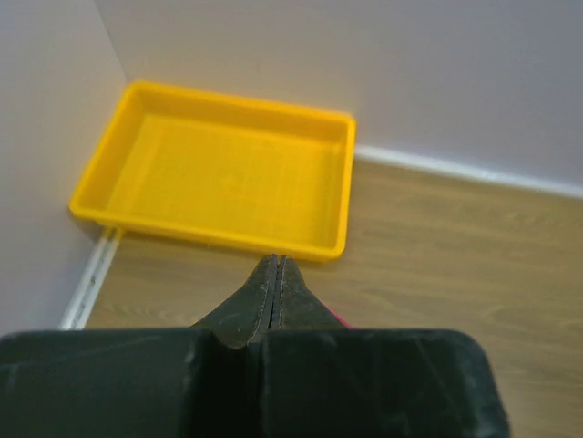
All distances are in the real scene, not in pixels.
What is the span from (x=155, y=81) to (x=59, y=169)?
0.726 ft

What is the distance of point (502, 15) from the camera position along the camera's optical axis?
405 millimetres

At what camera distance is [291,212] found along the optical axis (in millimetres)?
558

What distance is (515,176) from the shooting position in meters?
0.627

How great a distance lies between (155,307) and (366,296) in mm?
292

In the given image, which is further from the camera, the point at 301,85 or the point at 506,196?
the point at 506,196

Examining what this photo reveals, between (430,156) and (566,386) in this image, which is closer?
(566,386)

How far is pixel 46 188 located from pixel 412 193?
0.526 meters

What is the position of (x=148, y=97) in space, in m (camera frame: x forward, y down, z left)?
(0.587, -0.210, 0.241)

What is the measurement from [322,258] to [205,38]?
0.347 meters

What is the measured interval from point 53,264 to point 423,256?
0.518 meters

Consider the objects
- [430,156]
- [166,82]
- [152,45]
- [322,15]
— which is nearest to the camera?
[322,15]

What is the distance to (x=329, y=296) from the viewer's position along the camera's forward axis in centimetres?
50.5

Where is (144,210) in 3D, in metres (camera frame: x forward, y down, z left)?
(0.539, -0.021, 0.227)

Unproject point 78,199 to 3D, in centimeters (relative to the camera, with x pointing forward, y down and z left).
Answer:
(47.3, -3.3, 28.8)

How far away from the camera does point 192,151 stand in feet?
1.951

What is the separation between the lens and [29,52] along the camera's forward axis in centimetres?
37.3

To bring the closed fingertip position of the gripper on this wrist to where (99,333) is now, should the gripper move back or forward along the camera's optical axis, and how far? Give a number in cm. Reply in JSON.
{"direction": "back", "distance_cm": 11.5}

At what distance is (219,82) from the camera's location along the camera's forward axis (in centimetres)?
56.2

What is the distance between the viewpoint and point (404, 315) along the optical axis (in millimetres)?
501

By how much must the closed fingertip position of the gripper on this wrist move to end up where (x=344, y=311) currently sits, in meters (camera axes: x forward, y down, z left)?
(0.347, 0.105, -0.077)

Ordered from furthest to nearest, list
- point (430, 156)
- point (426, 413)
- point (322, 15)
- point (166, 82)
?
point (430, 156) > point (166, 82) > point (322, 15) > point (426, 413)

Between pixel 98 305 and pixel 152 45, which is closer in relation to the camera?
pixel 98 305

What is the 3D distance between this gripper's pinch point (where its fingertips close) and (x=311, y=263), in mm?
380

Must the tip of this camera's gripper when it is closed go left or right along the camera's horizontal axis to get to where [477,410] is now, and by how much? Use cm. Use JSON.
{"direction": "right", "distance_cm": 2.1}

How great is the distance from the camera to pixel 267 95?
0.569 m

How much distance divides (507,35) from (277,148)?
0.356 m
